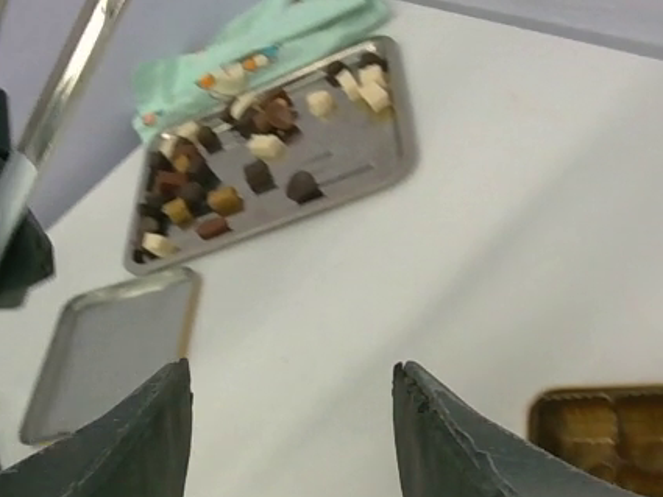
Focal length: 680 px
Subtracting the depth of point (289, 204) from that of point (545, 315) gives -0.21m.
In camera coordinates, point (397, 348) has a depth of 0.54m.
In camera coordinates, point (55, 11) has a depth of 0.84m.
